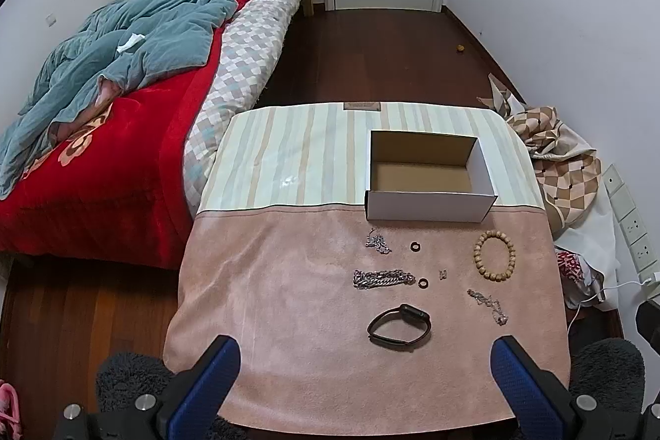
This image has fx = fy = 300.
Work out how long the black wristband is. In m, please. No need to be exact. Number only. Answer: 0.08
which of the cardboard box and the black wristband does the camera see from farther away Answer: cardboard box
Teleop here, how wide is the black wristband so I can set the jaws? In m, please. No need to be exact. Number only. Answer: 0.05
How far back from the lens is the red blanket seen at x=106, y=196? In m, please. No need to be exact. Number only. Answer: 0.47
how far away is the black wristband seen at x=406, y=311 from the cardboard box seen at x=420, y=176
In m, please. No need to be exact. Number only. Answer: 0.23
